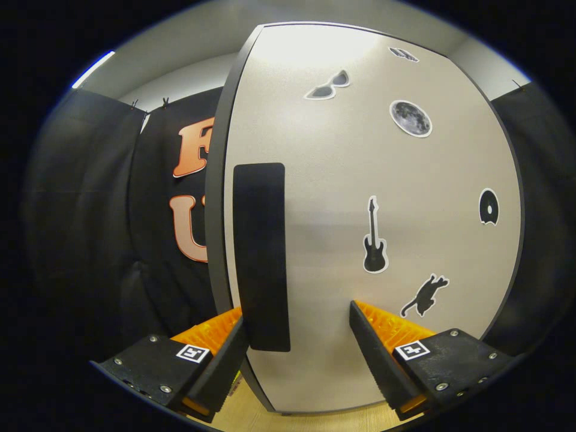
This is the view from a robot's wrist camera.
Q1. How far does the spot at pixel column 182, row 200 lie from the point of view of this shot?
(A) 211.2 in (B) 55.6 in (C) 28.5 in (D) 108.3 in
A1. (C) 28.5 in

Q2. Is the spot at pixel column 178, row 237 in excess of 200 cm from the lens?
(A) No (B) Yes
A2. (A) No

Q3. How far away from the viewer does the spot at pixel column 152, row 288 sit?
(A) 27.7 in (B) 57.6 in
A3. (A) 27.7 in

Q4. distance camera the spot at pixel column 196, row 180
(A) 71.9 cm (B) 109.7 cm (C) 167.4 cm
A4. (A) 71.9 cm

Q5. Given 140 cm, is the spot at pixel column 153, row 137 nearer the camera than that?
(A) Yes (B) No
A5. (A) Yes

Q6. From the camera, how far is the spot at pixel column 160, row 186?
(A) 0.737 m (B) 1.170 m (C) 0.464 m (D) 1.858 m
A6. (A) 0.737 m

